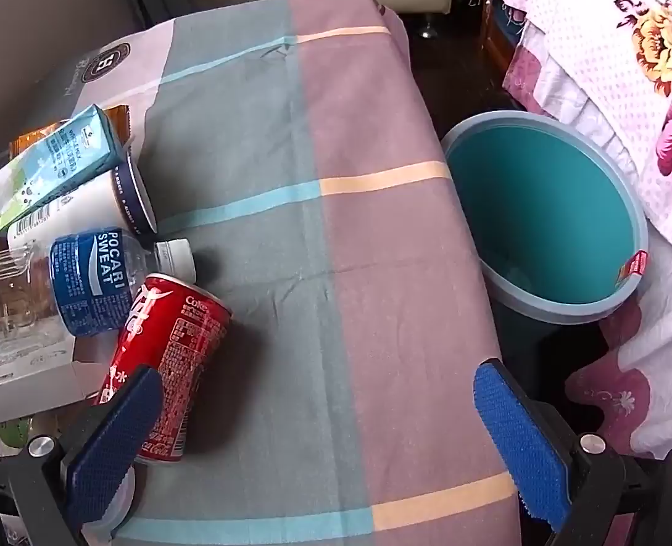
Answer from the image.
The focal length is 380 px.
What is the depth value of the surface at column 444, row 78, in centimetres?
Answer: 106.8 cm.
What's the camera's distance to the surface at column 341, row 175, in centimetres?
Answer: 26.4 cm.
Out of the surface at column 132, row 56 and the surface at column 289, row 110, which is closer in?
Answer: The surface at column 289, row 110.
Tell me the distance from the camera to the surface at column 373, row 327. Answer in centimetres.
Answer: 21.7 cm.
